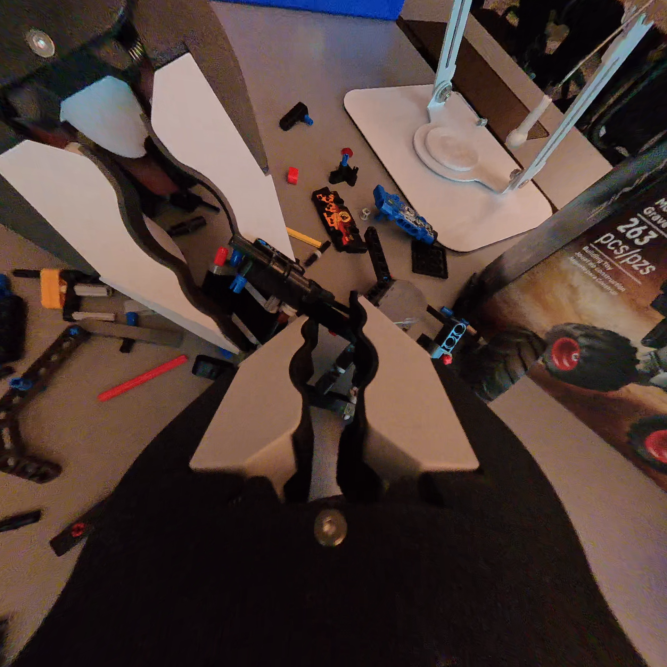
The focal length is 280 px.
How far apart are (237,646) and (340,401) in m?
0.110

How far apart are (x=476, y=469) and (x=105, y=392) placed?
183 millimetres

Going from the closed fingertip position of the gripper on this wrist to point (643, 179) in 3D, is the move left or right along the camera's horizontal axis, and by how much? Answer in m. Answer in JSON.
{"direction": "right", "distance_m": 0.135}

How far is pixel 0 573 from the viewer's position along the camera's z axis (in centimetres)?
12.4

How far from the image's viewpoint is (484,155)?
1.035 ft

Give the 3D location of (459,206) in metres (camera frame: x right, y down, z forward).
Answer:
(0.125, -0.126, 0.277)

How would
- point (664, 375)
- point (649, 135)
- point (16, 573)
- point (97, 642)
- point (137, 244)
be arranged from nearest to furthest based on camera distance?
point (97, 642) → point (137, 244) → point (16, 573) → point (664, 375) → point (649, 135)

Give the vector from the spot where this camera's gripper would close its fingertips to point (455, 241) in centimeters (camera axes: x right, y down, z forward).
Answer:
(11.2, -7.0, 10.6)

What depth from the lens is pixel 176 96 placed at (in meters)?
0.093

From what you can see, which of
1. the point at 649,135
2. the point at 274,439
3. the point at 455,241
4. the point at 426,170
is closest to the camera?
the point at 274,439

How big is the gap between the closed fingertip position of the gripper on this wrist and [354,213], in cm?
13.5

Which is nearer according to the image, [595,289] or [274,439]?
[274,439]

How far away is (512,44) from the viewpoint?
162.5cm

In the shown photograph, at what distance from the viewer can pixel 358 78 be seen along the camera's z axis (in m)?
0.327

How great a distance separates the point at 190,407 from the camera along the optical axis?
0.252ft

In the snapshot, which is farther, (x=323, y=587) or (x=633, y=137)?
(x=633, y=137)

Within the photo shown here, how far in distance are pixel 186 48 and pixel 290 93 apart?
0.835 feet

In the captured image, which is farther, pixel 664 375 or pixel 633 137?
pixel 633 137

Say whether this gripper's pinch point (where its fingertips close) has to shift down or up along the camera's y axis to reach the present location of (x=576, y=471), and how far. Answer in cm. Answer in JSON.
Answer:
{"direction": "down", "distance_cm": 11.4}

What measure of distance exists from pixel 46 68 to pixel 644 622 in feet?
1.258

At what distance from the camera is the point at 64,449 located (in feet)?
0.477

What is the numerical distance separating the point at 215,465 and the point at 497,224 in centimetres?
31.9

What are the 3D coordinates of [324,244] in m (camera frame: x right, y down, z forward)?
(-0.007, -0.071, 0.224)

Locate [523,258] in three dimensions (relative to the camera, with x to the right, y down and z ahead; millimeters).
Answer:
(127, -50, 186)

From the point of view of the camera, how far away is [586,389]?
0.193 metres

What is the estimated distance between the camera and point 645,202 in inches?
4.61

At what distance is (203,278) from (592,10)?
1.965 m
